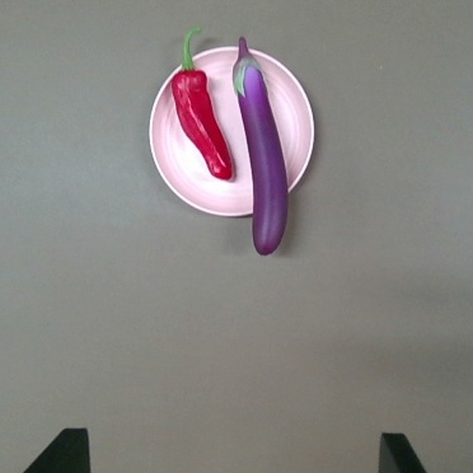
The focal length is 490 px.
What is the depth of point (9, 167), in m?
0.633
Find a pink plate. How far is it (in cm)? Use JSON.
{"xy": [181, 164], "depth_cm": 61.4}
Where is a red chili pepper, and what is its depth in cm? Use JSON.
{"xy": [190, 84], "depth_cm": 56.9}
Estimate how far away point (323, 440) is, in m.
0.650
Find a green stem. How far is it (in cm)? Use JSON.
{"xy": [195, 31], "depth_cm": 57.7}
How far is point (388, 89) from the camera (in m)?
0.600
